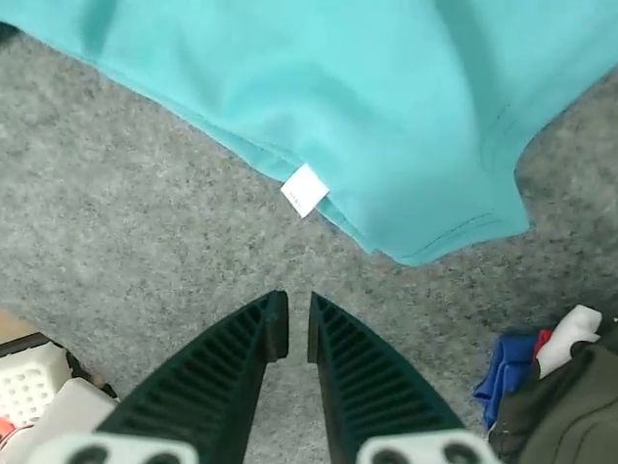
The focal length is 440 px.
Q: Camera-to-point at column 23, row 288 range?
A: 21.2cm.
Q: Estimate depth: the point at column 397, row 219.
A: 17.5cm.
Q: Tell me the distance from the viewpoint to the point at column 459, row 43.
A: 14.3cm.
Q: From the camera's point of view, how much farther is the point at column 63, row 228 than the point at column 114, row 419?
A: 11.5cm.
